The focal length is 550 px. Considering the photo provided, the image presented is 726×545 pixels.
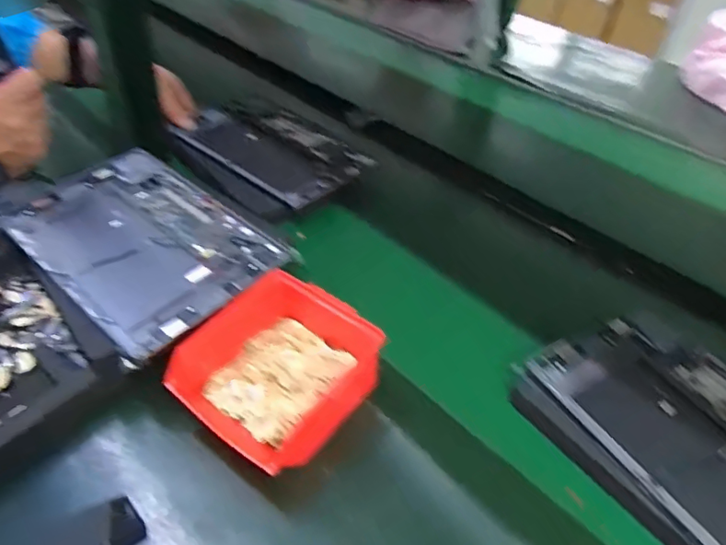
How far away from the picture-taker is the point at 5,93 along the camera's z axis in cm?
53.3

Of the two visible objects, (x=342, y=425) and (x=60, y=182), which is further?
(x=60, y=182)

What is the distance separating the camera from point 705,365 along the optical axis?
0.488 m

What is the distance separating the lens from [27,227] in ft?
1.742

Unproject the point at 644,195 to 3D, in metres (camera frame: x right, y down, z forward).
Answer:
(0.430, -0.118, 0.852)

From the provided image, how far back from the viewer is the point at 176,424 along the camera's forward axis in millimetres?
421

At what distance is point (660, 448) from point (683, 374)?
0.084 metres

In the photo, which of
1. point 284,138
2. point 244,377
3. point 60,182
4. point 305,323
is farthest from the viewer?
point 284,138

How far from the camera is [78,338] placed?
0.482m

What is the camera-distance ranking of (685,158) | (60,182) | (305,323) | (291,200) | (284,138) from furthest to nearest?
(685,158)
(284,138)
(291,200)
(60,182)
(305,323)

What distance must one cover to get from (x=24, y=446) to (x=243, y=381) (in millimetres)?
164

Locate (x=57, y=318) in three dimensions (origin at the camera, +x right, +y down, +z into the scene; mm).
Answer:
(-282, 42, 502)

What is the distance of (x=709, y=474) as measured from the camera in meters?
0.413

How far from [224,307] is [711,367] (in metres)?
0.427

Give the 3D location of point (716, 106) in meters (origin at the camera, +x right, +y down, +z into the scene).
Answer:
(0.605, -0.285, 0.958)

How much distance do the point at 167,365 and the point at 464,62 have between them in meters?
0.853

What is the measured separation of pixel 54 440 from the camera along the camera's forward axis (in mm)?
406

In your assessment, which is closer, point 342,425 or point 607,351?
point 342,425

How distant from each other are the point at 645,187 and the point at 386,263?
47.3 centimetres

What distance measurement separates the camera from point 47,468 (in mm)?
398

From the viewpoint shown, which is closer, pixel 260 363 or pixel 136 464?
pixel 136 464

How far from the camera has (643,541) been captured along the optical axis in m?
0.382

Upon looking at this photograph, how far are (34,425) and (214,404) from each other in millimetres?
131
